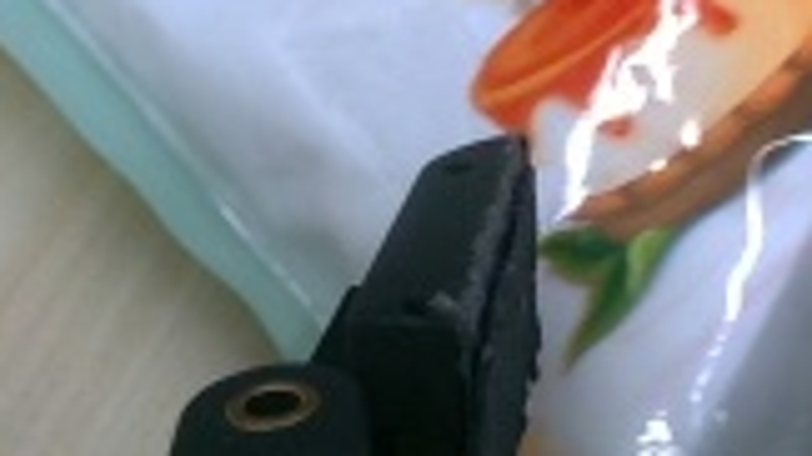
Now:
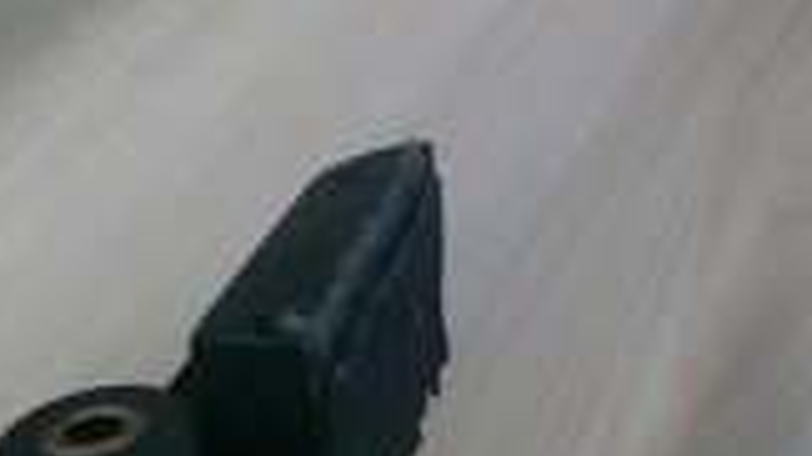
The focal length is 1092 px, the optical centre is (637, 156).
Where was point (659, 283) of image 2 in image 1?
out of view
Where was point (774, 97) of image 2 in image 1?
out of view
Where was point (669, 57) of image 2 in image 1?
out of view
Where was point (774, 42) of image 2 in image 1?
out of view
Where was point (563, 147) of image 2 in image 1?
out of view
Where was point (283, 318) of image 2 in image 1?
on the gripper
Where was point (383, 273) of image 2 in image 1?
on the gripper
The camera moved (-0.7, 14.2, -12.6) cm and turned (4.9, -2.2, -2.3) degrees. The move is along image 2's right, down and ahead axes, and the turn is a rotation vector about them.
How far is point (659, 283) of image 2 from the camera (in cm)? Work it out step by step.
Same point in image 1: out of view, so can't triangulate
Estimated depth: about 17.5 cm
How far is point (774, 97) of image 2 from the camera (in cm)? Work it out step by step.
Same point in image 1: out of view, so can't triangulate
Estimated depth: about 20.0 cm
